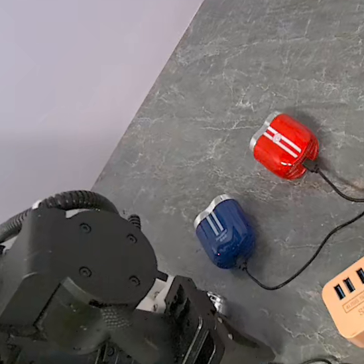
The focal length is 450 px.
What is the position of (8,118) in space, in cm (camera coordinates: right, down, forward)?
(-23.9, -7.8, 69.5)

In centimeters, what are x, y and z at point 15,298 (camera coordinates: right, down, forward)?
(-7.4, 5.1, 21.4)

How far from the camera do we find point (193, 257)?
50.9 centimetres

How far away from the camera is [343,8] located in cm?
52.8

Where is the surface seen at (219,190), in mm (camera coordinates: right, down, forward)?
(48, 11, 528)

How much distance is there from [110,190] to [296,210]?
327 mm

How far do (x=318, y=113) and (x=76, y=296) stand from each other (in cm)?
35.1

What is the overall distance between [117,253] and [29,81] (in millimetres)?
523

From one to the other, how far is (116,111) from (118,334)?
0.578m

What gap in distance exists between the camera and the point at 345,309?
327 mm

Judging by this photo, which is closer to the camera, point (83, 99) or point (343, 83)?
point (343, 83)

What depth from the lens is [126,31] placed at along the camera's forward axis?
75.1cm

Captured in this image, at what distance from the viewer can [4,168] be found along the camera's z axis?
708 millimetres

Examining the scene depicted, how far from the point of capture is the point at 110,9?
73.3 centimetres

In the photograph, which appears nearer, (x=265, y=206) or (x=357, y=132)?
(x=357, y=132)

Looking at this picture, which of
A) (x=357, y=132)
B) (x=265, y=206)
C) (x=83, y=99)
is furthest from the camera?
(x=83, y=99)

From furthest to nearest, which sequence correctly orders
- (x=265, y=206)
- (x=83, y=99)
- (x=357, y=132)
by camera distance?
(x=83, y=99) > (x=265, y=206) > (x=357, y=132)

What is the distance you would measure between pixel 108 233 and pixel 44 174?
53.2 cm

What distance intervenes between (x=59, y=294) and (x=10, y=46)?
21.12 inches

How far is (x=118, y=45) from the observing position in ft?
2.461

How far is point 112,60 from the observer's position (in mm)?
752

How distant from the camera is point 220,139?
22.41 inches
